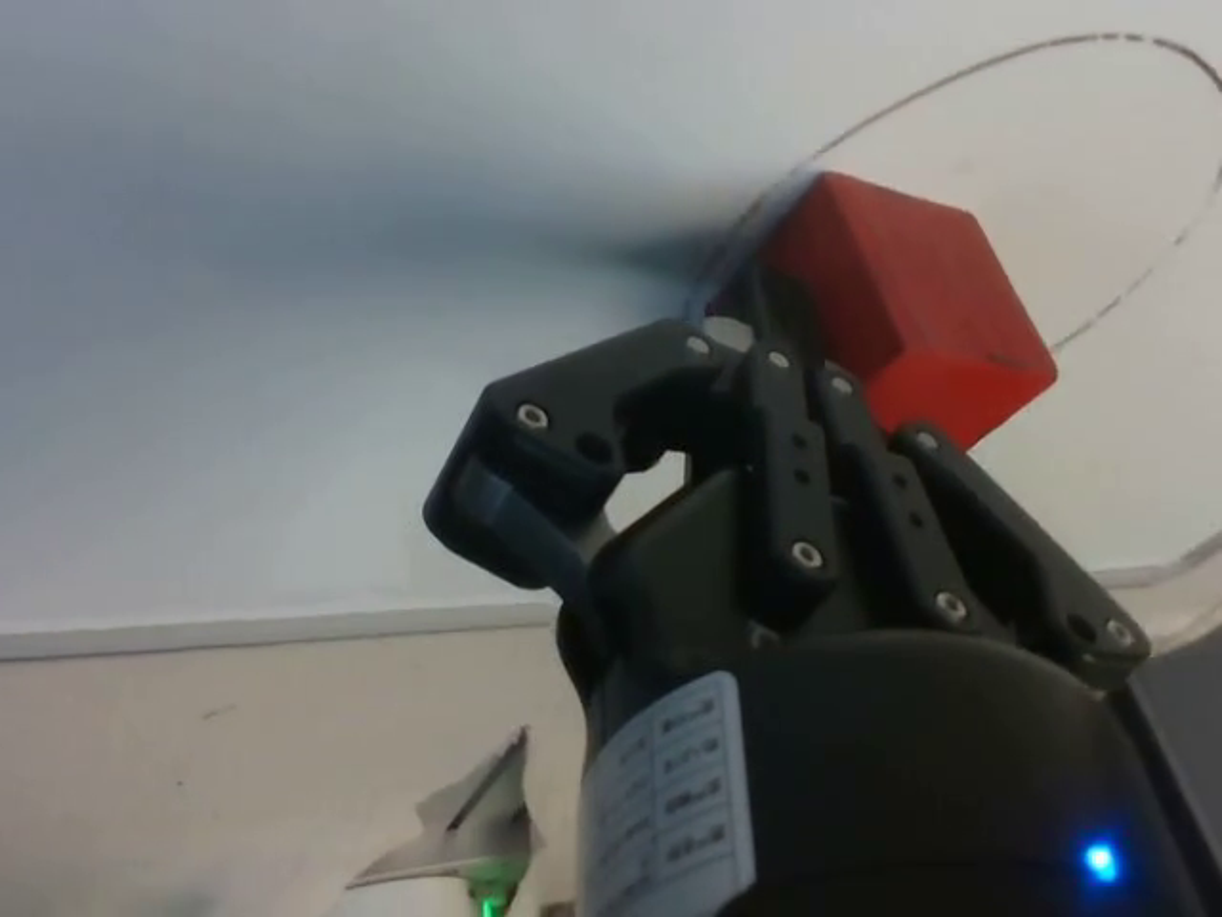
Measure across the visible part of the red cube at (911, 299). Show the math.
True size ≈ 6.6 cm
Edge pixels: (820, 178), (1002, 421)
Apparent size = sqrt((1002 - 820)^2 + (421 - 178)^2) = 304 px
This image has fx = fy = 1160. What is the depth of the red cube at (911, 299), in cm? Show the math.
Distance from the camera = focal length * true size / apparent size = 1160 * 6.6 / 304 = 25.2 cm
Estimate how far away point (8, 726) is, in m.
0.42
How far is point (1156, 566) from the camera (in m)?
0.57
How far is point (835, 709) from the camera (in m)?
0.11
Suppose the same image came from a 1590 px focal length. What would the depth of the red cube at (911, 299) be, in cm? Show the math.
Distance from the camera = focal length * true size / apparent size = 1590 * 6.6 / 304 = 34.5 cm
